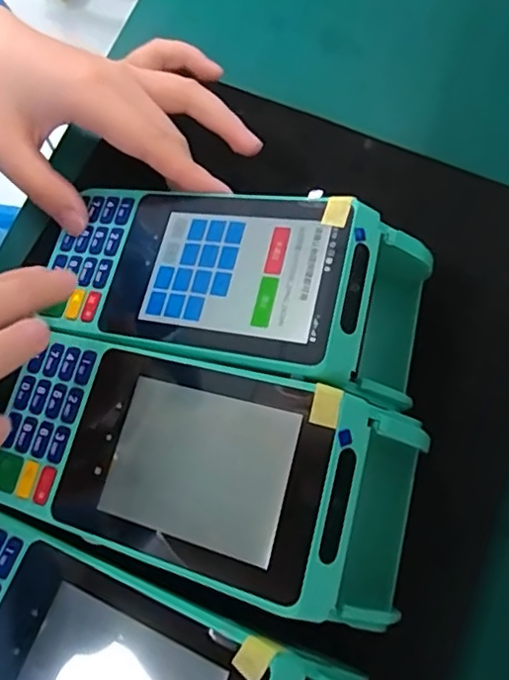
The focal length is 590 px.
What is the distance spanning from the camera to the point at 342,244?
233 mm

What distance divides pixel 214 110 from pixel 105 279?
0.10 meters

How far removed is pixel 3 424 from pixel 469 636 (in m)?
0.20

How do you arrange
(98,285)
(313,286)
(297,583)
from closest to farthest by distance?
(297,583), (313,286), (98,285)

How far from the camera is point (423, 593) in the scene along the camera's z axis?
264 mm

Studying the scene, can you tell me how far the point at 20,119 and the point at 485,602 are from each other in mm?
289

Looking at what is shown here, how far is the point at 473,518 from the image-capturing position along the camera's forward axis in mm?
273

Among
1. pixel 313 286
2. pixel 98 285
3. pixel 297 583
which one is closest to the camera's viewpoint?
pixel 297 583

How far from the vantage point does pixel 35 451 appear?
0.801 feet

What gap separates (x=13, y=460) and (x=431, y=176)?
24.2 centimetres

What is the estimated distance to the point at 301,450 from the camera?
0.699ft

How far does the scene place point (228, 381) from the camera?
22.8cm

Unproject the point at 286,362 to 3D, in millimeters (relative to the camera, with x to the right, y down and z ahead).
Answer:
(12, 8, 224)

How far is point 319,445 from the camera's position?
21.1 centimetres

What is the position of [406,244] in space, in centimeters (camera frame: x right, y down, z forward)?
(6.5, -4.2, 25.4)

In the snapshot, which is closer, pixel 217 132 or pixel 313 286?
pixel 313 286

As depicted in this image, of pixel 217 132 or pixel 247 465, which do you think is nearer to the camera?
pixel 247 465

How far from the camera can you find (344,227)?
23.4 cm

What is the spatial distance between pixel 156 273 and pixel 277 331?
6.3cm

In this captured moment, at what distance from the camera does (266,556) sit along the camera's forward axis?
0.21 metres

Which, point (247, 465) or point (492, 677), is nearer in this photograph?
point (247, 465)

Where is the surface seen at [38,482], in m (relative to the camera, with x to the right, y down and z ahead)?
(-0.086, 0.055, 0.239)

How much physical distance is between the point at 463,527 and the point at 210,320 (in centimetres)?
14.5
